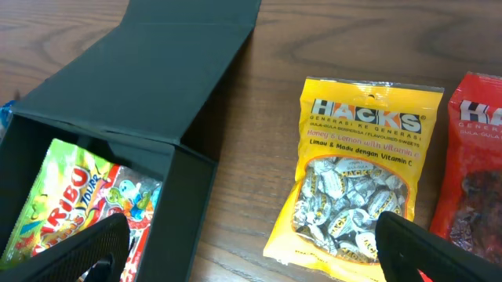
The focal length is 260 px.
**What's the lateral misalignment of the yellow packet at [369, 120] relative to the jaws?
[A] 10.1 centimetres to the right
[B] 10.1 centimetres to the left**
A

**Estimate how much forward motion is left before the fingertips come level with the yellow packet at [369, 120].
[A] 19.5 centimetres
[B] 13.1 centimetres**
B

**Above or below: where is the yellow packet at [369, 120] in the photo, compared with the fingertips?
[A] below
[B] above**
B

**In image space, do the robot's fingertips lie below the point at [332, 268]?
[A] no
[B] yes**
A

